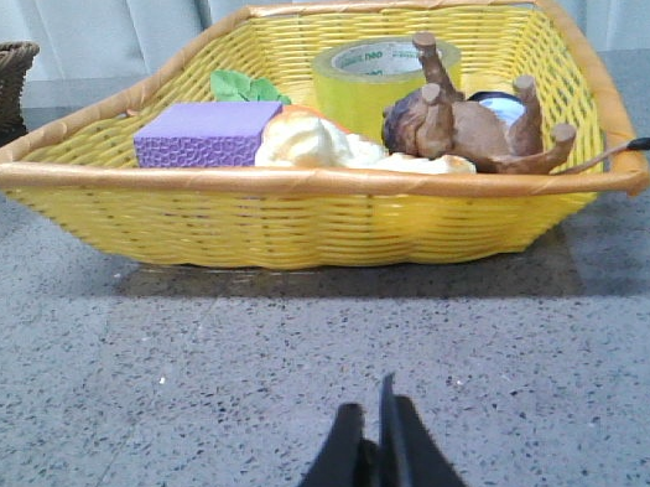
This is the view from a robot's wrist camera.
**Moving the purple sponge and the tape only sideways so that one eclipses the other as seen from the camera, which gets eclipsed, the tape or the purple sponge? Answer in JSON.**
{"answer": "the tape"}

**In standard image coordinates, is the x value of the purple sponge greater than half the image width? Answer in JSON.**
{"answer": "no"}

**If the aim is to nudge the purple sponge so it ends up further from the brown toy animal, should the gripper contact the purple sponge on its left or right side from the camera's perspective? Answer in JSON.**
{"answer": "right"}

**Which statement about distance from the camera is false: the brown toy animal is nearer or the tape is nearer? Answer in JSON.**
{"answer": "the tape is nearer"}

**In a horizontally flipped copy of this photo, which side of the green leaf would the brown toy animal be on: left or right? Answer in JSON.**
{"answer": "left"}

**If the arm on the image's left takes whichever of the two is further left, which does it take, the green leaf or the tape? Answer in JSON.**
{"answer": "the green leaf"}

